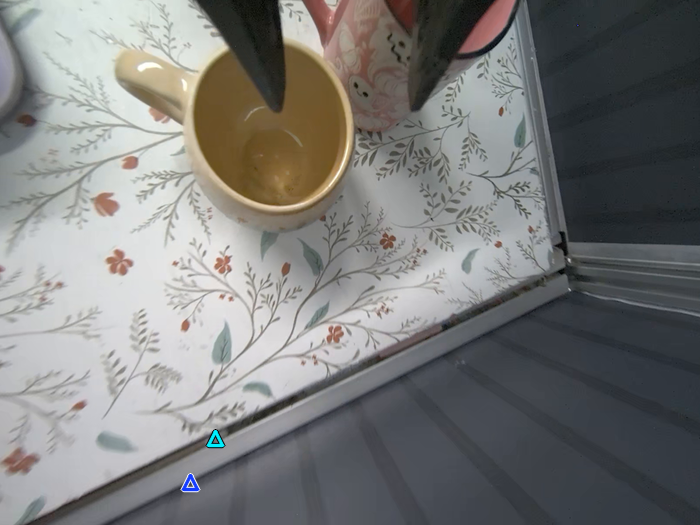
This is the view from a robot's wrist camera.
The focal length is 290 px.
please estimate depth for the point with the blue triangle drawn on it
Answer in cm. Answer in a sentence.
The z-distance from the camera to the point with the blue triangle drawn on it is 25.9 cm.
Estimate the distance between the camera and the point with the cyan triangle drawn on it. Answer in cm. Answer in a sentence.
Seen from the camera, the point with the cyan triangle drawn on it lies at a depth of 24.8 cm.
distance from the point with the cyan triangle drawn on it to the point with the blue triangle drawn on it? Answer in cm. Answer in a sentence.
A straight line from the point with the cyan triangle drawn on it to the point with the blue triangle drawn on it would be 5.2 cm long.
